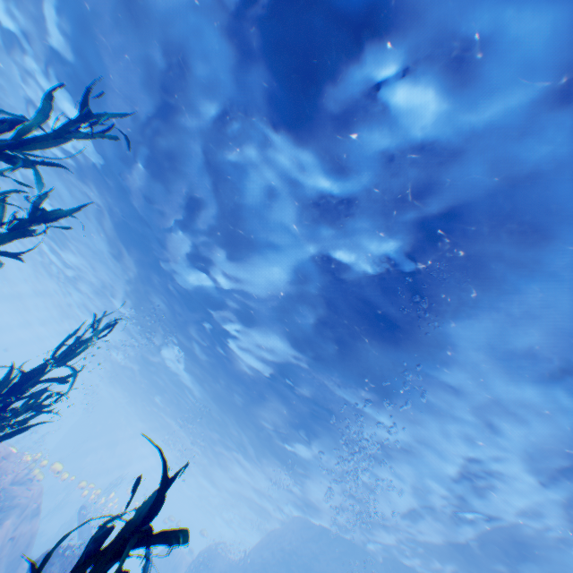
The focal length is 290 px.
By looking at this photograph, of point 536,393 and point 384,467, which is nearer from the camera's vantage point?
point 536,393

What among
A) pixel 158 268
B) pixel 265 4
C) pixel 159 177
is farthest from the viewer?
pixel 158 268

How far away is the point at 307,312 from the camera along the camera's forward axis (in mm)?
10258

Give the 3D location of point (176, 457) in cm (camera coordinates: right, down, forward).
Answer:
(-1493, 2334, 3900)

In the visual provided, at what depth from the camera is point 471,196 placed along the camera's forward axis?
5.86 metres

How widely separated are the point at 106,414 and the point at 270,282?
48.3 meters

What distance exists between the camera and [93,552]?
2.13 metres

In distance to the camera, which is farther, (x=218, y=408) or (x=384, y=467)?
(x=218, y=408)

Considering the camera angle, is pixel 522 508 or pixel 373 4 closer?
pixel 373 4

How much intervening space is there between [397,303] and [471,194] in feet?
10.9

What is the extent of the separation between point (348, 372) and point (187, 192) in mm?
8916

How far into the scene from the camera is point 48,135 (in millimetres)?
3852

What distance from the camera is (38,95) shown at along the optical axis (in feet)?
40.4

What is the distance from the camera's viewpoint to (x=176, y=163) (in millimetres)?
9930

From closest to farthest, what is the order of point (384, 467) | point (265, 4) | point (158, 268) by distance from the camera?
point (265, 4) → point (384, 467) → point (158, 268)

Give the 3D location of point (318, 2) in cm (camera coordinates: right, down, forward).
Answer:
(62, -553, 557)

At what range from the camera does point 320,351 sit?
11.0 meters

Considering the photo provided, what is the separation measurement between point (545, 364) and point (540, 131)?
17.1ft

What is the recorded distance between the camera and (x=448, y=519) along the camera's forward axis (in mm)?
12164

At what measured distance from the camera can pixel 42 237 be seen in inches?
856

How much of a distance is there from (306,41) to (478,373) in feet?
30.0

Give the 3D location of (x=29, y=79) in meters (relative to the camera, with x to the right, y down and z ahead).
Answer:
(-10.85, -8.74, 12.08)

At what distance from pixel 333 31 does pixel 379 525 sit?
2162 centimetres
